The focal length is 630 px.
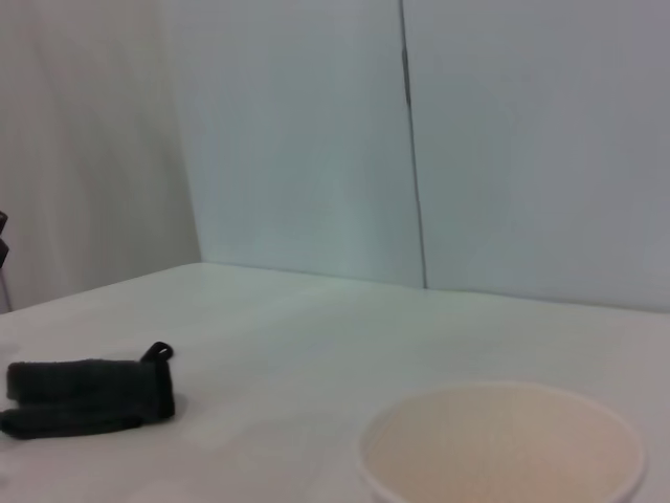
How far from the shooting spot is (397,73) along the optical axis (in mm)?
587

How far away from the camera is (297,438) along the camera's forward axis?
359mm

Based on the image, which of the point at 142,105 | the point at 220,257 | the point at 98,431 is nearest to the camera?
the point at 98,431

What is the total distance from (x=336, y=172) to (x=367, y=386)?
0.31 meters

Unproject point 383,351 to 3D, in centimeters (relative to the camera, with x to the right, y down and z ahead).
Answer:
(3.1, 7.4, 47.7)

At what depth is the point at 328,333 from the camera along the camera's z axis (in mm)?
533

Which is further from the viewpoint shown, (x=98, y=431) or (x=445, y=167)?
(x=445, y=167)

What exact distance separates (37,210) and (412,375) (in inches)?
46.68

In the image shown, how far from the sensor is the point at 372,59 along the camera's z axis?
60.5 centimetres

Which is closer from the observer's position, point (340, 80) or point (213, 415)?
point (213, 415)

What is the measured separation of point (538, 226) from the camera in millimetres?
528

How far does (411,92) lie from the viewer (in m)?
0.58

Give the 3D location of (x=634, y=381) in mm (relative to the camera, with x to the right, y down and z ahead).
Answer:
(174, 77, 381)

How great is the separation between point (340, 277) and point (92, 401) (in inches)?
13.86

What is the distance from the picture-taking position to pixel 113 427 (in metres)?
0.39

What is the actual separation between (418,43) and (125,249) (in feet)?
2.71

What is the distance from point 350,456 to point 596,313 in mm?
265

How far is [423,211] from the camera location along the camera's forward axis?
1.979 feet

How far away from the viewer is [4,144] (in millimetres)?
1378

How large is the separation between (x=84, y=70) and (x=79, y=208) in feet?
0.89

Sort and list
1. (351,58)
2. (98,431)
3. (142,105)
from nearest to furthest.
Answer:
1. (98,431)
2. (351,58)
3. (142,105)

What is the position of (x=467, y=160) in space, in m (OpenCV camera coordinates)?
(0.110, -0.081, 0.558)

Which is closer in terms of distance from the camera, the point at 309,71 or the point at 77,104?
the point at 309,71
